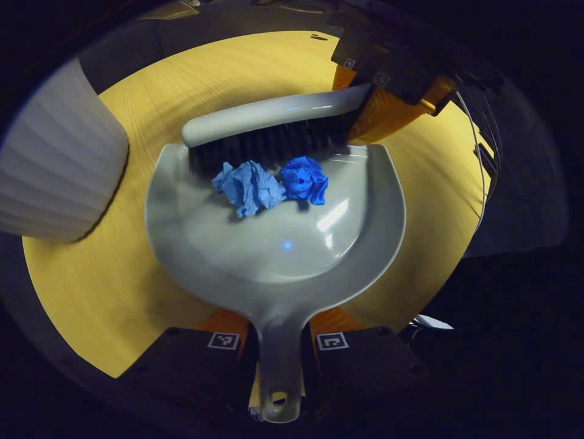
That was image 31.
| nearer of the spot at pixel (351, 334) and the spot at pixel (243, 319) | spot at pixel (351, 334) |
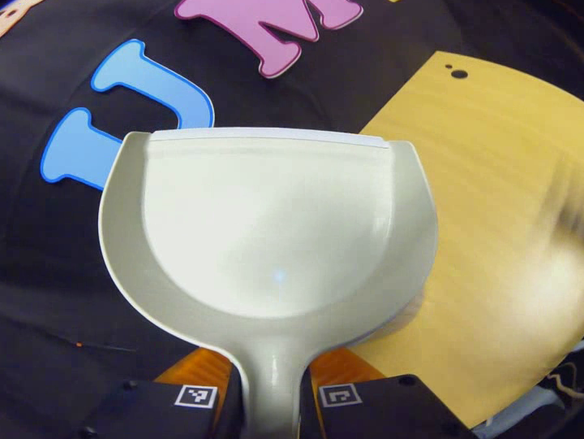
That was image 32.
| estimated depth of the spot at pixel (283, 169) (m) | 0.158 |
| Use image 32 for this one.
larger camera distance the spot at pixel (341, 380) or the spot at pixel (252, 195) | spot at pixel (252, 195) |
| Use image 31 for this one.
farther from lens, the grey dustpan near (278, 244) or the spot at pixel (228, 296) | grey dustpan near (278, 244) |
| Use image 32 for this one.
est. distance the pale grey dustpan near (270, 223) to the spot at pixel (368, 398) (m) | 0.116 |
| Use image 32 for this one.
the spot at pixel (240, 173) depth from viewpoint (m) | 0.154 |
